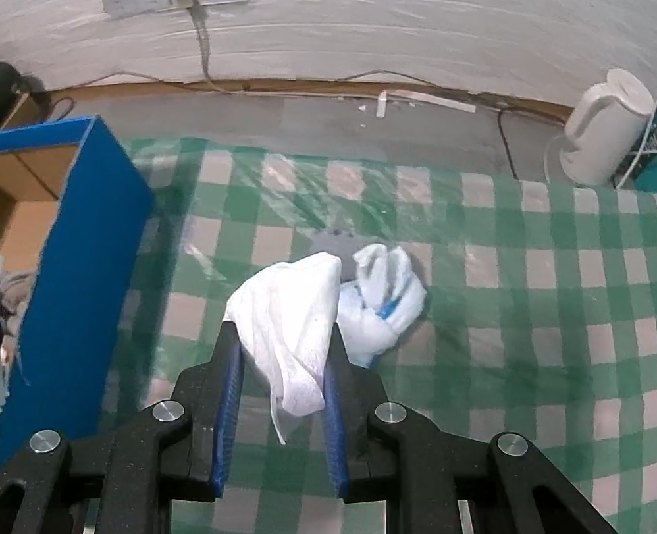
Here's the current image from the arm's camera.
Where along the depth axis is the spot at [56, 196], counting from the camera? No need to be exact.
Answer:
357 mm.
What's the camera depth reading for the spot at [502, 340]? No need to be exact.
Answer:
308 mm.
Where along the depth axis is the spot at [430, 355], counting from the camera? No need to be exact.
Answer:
305 mm.
